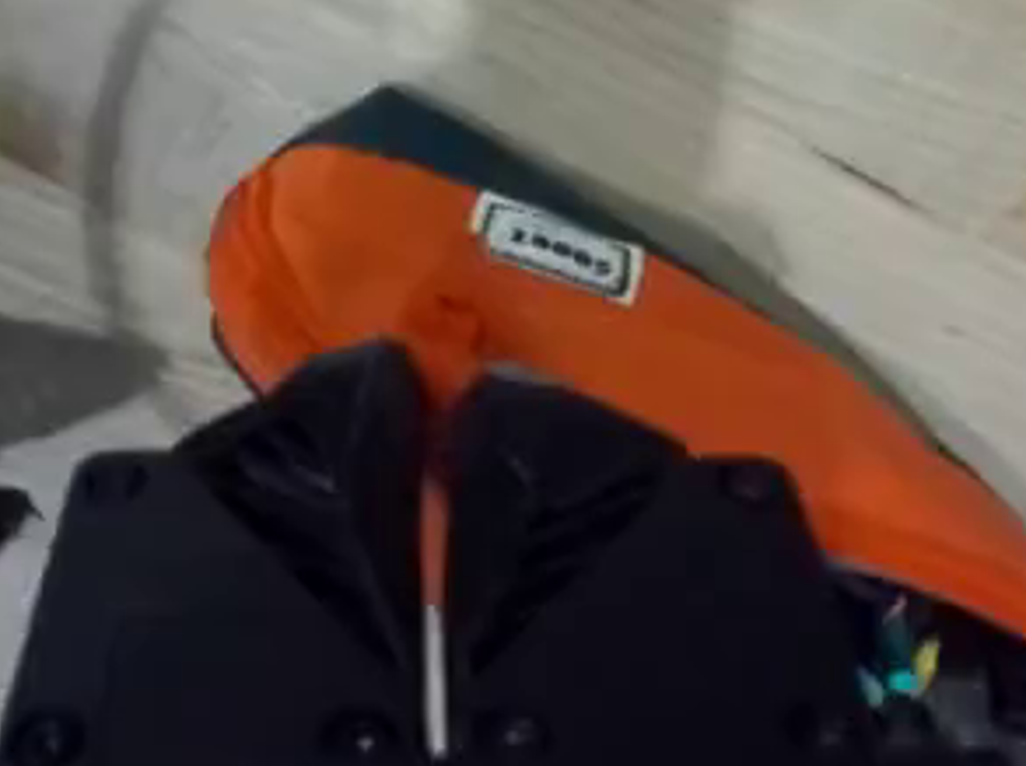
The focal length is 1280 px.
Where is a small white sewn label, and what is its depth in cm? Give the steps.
Pixel: (534, 239)
Opposite edges: (475, 217), (639, 279)
Apparent span = sqrt((639 - 475)^2 + (279 - 217)^2) = 175 px
Actual span: about 3.6 cm
Distance from the camera = focal length * actual span / apparent span = 1280 * 3.6 / 175 = 26.3 cm
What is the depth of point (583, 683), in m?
0.112
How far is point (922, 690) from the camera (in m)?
0.297
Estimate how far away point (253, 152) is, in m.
0.306
